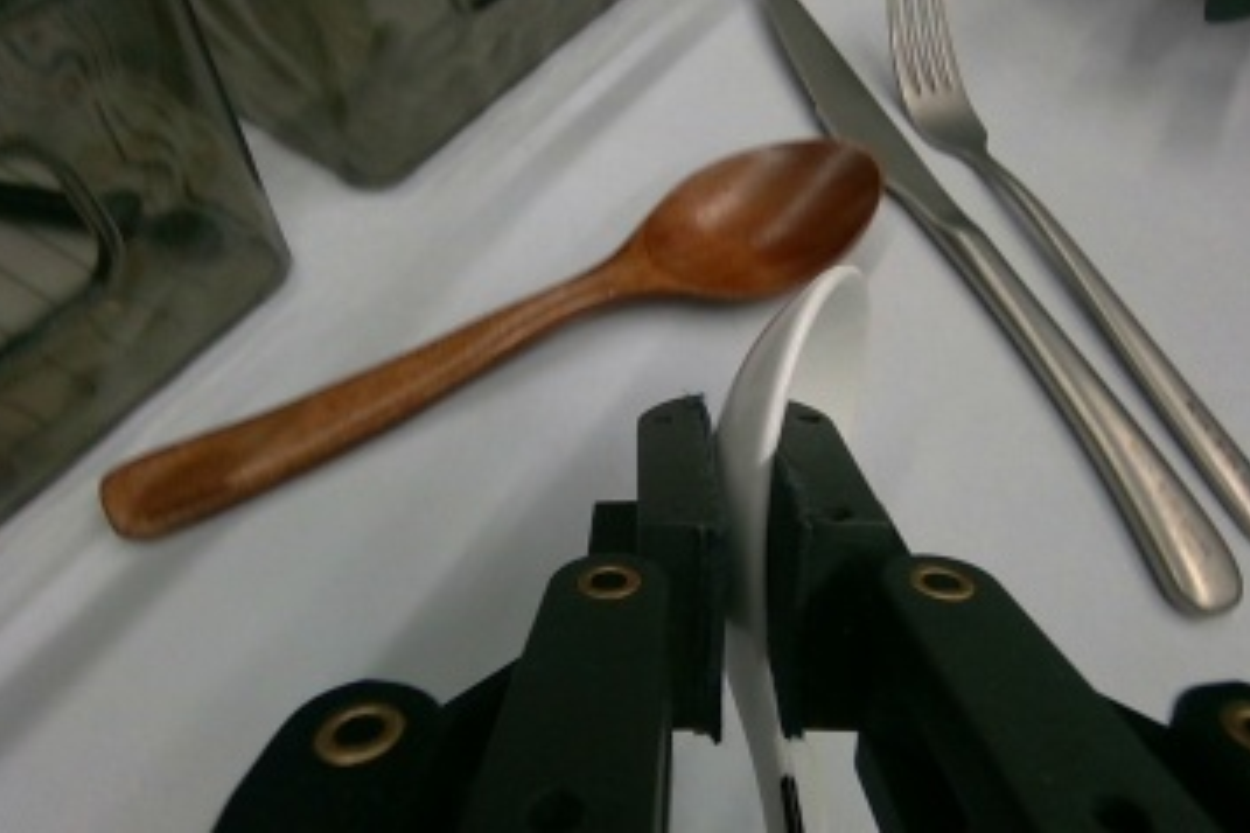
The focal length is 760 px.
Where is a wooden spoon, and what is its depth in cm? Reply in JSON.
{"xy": [495, 323], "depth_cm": 16.5}
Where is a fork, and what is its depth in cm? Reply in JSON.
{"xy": [1101, 295], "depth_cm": 20.0}
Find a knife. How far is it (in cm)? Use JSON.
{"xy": [1006, 292], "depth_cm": 19.5}
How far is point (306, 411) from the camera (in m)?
0.15
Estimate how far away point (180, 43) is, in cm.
12.1
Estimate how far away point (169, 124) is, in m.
0.13
